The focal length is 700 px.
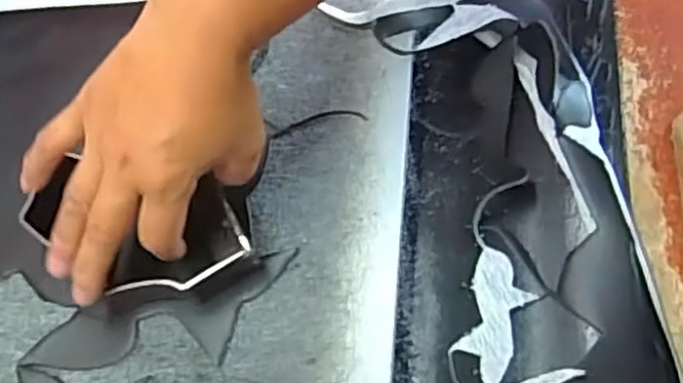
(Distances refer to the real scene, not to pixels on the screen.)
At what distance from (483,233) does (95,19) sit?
33.2cm

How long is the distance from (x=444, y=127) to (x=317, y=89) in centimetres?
9.6

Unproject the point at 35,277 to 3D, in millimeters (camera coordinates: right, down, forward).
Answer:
(-193, 54, 451)

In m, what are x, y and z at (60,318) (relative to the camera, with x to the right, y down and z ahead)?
(-0.172, 0.078, 0.439)

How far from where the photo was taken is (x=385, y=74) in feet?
1.617

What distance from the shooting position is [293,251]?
44.1 centimetres

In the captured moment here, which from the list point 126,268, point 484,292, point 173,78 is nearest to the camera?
point 173,78

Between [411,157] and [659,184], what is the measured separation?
16.6cm

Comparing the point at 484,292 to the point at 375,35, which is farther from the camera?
the point at 375,35

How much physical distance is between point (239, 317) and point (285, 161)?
10.7 cm

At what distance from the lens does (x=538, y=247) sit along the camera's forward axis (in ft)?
1.488

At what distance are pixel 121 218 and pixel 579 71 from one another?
12.57 inches

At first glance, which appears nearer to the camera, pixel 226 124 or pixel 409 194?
pixel 226 124

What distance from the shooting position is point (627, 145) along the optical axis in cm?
46.9

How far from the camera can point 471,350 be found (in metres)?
0.436

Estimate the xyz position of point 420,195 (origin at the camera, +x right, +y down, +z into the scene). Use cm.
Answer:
(5.5, 0.3, 48.8)

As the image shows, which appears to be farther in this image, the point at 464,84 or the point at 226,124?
the point at 464,84

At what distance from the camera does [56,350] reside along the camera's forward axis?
42.9 centimetres

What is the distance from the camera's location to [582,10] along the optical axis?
1.688 ft

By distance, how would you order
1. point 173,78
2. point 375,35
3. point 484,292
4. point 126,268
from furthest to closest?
1. point 375,35
2. point 484,292
3. point 126,268
4. point 173,78

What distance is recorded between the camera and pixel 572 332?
1.405 ft

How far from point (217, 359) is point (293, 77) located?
20.0 centimetres

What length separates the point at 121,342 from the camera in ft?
1.404
